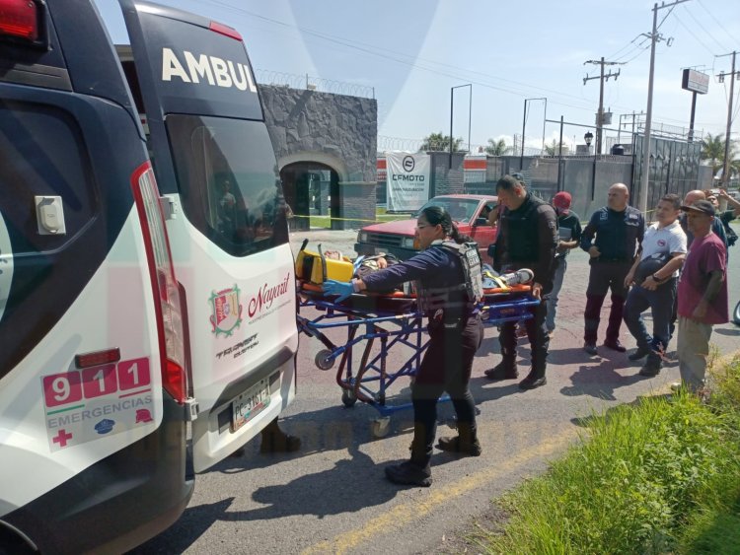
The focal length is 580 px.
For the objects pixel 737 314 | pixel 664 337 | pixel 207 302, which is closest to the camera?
pixel 207 302

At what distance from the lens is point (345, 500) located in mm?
3455

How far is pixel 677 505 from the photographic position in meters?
3.06

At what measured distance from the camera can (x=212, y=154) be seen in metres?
3.16

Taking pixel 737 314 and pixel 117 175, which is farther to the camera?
pixel 737 314

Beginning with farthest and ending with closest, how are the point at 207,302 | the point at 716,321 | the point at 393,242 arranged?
the point at 393,242 > the point at 716,321 > the point at 207,302

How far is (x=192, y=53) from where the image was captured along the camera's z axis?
10.2ft

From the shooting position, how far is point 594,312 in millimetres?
6477

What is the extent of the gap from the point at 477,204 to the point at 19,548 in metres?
9.85

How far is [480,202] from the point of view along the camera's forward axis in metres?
11.0

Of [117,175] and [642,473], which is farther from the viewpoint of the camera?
[642,473]

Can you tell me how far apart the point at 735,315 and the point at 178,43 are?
7979 millimetres

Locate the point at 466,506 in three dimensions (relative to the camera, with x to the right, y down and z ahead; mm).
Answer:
(564, 1341, 3414)

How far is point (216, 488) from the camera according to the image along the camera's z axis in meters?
3.56

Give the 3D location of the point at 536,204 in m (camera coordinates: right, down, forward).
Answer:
(1.55, -0.68, 5.44)

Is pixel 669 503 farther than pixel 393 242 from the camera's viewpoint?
No

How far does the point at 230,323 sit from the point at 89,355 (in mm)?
999

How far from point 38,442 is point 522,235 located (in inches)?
178

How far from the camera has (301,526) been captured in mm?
3170

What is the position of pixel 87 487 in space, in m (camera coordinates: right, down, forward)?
(-0.99, 0.73, 2.03)

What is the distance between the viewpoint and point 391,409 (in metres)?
4.32

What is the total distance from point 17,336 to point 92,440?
1.48ft

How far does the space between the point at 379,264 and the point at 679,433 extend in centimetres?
222
